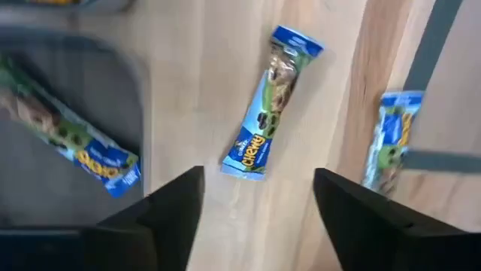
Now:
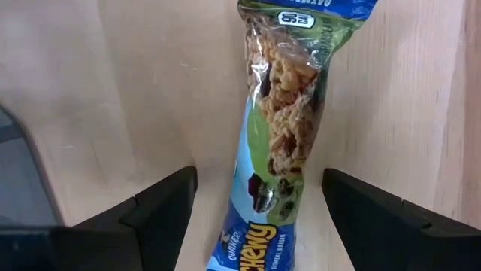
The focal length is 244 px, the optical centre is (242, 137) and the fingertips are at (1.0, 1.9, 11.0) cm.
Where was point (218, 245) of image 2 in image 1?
[232, 149]
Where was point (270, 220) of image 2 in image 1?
[264, 134]
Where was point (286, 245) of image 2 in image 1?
[267, 149]
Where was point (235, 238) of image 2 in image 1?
[245, 143]
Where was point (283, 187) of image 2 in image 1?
[273, 120]
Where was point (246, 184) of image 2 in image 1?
[256, 116]
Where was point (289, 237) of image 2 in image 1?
[269, 145]
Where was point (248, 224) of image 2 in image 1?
[253, 135]
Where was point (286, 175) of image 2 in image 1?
[275, 114]
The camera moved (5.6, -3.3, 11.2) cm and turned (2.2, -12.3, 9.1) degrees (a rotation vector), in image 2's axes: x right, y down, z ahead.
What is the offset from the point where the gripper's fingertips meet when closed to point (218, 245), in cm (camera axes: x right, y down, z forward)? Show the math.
In image 1: (232, 149)
Lens distortion: small
Without the rotation = (232, 149) rotated by (-2.2, 12.3, -9.1) degrees = (287, 156)
Disparity in y = 156 - 245 = -89 px
Pixels from centre = 156 - 137 = 19 px
Depth = (focal length × move down - pixels from centre × move ahead) / disparity = (244 × (-3.3) - 19 × 11.2) / (-89) = (-805.2 - 212.8) / (-89) = -1018 / (-89) = 11.4 cm
Right of the camera = (x - centre x) × depth / focal length = (218 - 242) × 11.4 / 244 = -1.1 cm
Down from the camera = (y - centre y) × depth / focal length = (245 - 137) × 11.4 / 244 = 5.0 cm
From the fingertips = (right, down, depth) - fingertips = (-1.1, 5.0, 11.4) - (1.0, 1.9, 11.0) = (-2.1, 3.1, 0.4) cm
If I closed now, would that point be between the fingertips? no
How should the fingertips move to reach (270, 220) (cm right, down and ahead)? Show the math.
In image 1: (264, 134)
Lens distortion: small
Without the rotation = (264, 134) rotated by (-2.2, 12.3, -9.1) degrees = (318, 136)
Disparity in y = 136 - 220 = -84 px
Pixels from centre = 136 - 137 = -1 px
Depth = (focal length × move down - pixels from centre × move ahead) / disparity = (244 × (-3.3) - (-1) × 11.2) / (-84) = (-805.2 - (-11.2)) / (-84) = -794 / (-84) = 9.5 cm
Right of the camera = (x - centre x) × depth / focal length = (270 - 242) × 9.5 / 244 = 1.1 cm
Down from the camera = (y - centre y) × depth / focal length = (220 - 137) × 9.5 / 244 = 3.2 cm
From the fingertips = (right, down, depth) - fingertips = (1.1, 3.2, 9.5) - (1.0, 1.9, 11.0) = (0.1, 1.3, -1.5) cm
If I closed now, would that point be between the fingertips? yes
